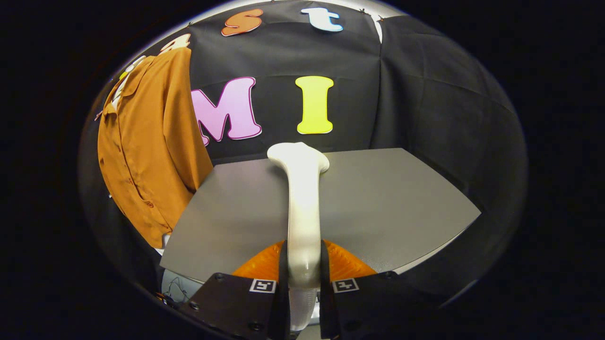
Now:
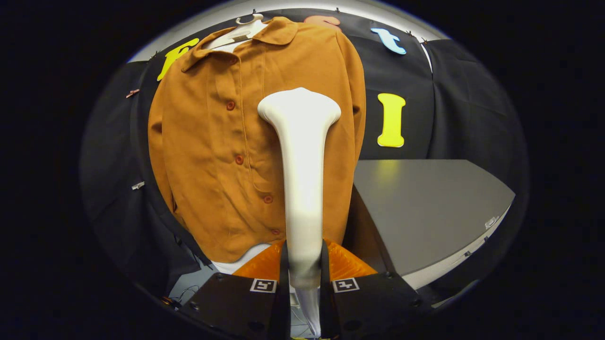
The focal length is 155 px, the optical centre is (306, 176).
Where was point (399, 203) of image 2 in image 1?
[196, 214]
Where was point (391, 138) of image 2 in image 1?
[315, 124]
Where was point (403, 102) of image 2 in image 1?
[331, 83]
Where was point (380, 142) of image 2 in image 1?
[300, 130]
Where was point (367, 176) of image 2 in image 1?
[207, 183]
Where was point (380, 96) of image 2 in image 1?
[298, 80]
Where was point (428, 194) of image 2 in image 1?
[237, 208]
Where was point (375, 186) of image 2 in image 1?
[198, 195]
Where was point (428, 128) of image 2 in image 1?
[369, 110]
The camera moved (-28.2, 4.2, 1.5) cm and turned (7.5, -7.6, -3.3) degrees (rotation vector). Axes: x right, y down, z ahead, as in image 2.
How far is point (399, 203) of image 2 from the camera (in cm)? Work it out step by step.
Match in image 1: (196, 214)
Lens distortion: too large to triangulate
Depth ≈ 18.8 cm
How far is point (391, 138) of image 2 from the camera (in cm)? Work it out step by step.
Match in image 1: (315, 124)
Lens distortion: too large to triangulate
Depth ≈ 67.0 cm
